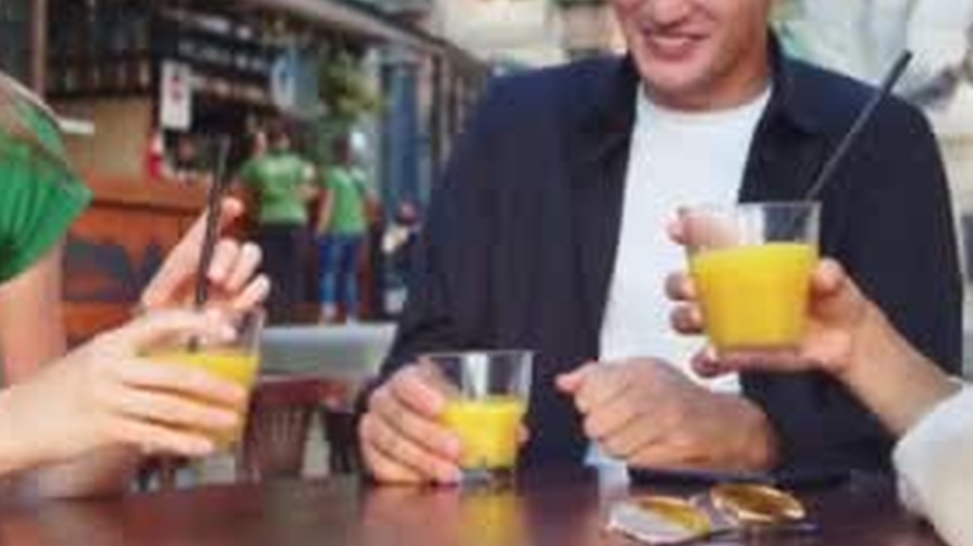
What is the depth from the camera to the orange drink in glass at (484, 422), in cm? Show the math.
Edge pixels: (476, 350), (476, 480)
Physical size parallel to the image plane ≈ 14.2 cm
Size in pixels = 480 - 350 = 130 px
Focal length ≈ 1840 px
Depth = focal length · physical size / size in pixels = 1840 · 14.2 / 130 = 201.0 cm
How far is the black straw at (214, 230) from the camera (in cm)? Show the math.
Edge pixels: (228, 138), (196, 305)
Physical size parallel to the image plane ≈ 17.0 cm
Size in pixels = √((228 - 196)² + (305 - 138)²) = 170 px
Depth = focal length · physical size / size in pixels = 1840 · 17.0 / 170 = 184.0 cm
